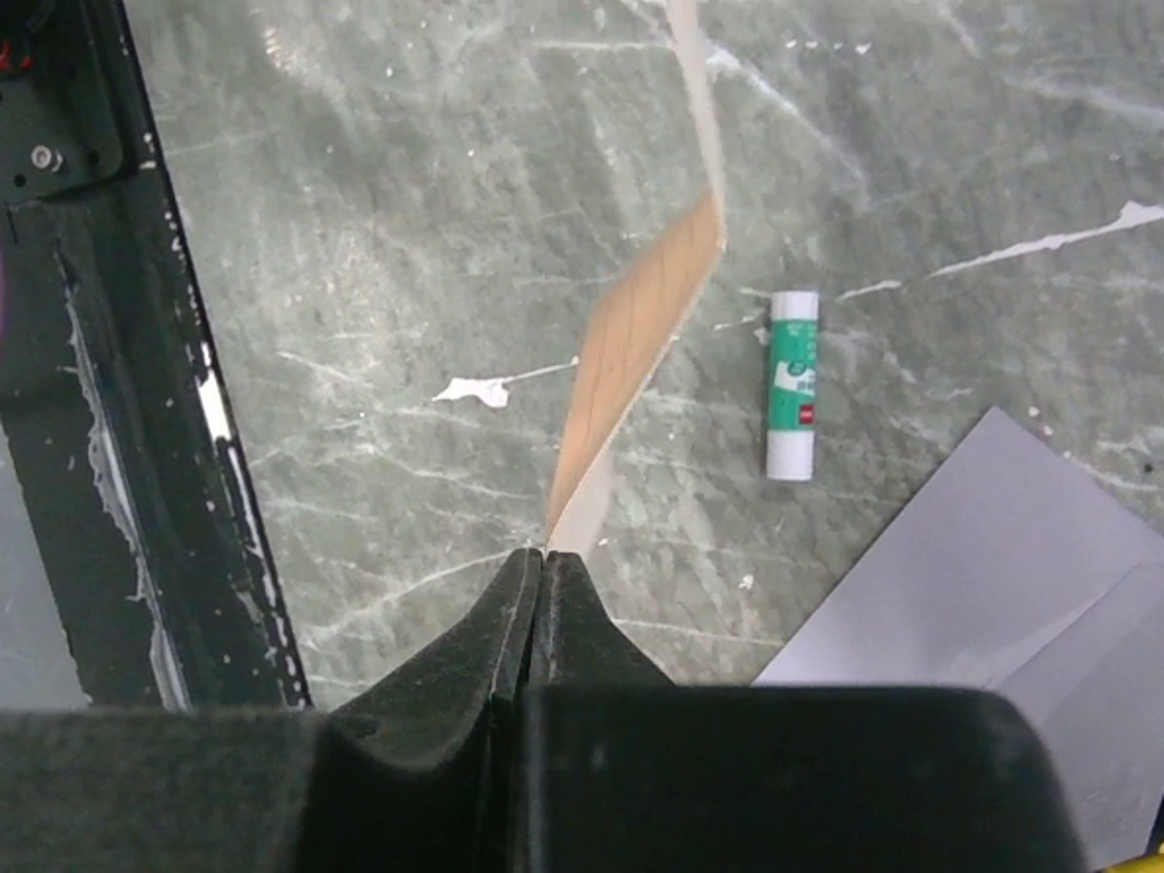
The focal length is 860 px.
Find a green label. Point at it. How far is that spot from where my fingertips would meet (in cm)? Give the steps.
Where the fingertips would meet: at (546, 571), depth ≈ 14.9 cm
Green label: at (793, 349), depth ≈ 36.4 cm
Forward = object depth - fingertip depth = 36.4 - 14.9 = 21.5 cm
Right of the fingertips ≈ 9.7 cm
Down from the fingertips ≈ -6.8 cm
Distance = √(forward² + right² + down²) = √(21.5² + 9.7² + (-6.8)²) = 24.5 cm
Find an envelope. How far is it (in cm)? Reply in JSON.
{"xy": [1019, 594], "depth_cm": 37.9}
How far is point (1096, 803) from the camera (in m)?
0.382
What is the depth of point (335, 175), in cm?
39.9
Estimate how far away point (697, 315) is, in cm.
38.5
